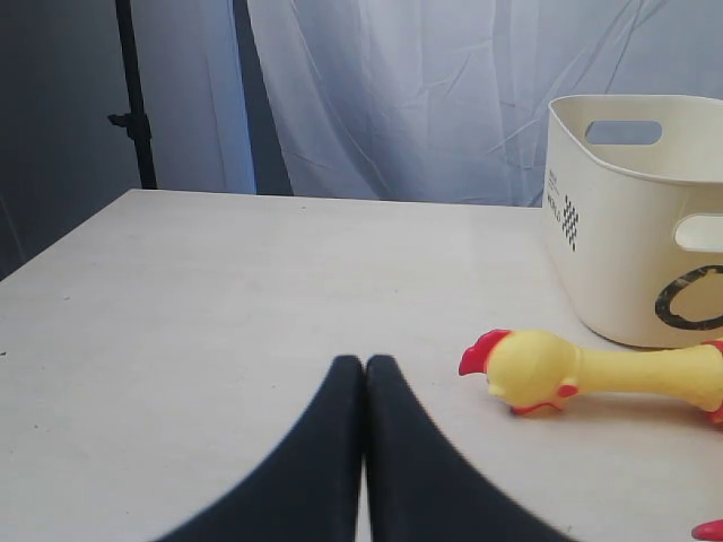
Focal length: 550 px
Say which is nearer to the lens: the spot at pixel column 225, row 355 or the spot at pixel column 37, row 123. the spot at pixel column 225, row 355
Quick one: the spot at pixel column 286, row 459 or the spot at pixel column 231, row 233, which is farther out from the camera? the spot at pixel column 231, row 233
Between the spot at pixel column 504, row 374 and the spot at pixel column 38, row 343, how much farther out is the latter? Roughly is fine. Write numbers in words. ten centimetres
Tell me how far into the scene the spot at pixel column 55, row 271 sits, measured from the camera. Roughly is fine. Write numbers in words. fifty-six centimetres
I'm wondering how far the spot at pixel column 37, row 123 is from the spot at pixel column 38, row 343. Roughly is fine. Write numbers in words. seventy-seven centimetres
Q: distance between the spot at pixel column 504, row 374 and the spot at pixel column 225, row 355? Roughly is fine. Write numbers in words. twenty-two centimetres
